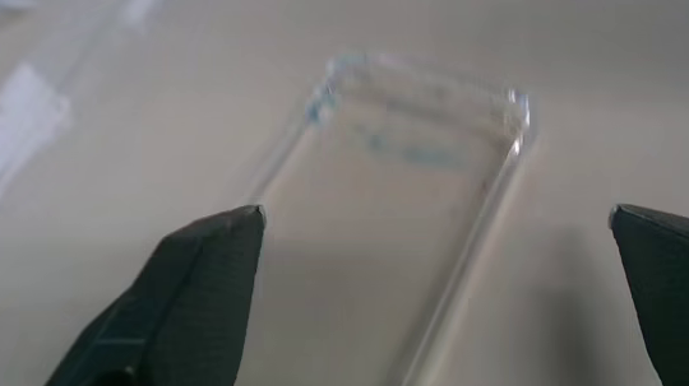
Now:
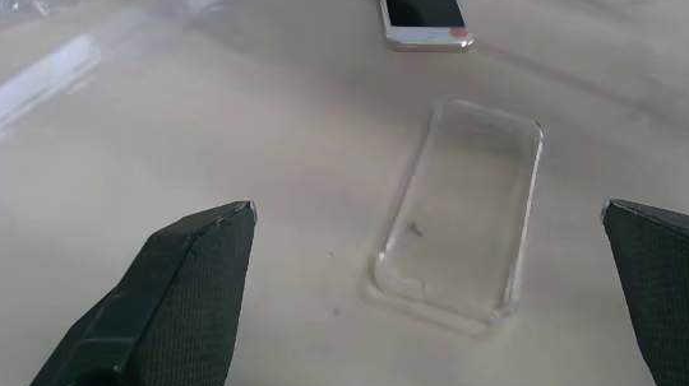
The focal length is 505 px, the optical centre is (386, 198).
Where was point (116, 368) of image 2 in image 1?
on the gripper
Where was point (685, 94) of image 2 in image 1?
out of view
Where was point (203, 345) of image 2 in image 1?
on the gripper
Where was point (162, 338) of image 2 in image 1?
on the gripper
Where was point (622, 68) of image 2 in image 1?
out of view
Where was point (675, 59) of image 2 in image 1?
out of view
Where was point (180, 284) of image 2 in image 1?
on the gripper
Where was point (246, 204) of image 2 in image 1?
on the gripper
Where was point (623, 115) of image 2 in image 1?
out of view
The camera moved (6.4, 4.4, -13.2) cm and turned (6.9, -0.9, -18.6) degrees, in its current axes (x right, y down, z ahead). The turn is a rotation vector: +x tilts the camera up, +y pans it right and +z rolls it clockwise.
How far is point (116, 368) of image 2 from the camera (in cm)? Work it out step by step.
Same point in image 1: it moves with the camera, so can't triangulate
Depth by eye ≈ 5.5 cm
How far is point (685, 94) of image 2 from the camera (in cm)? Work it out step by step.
Same point in image 1: out of view, so can't triangulate
Depth by eye ≈ 30.8 cm
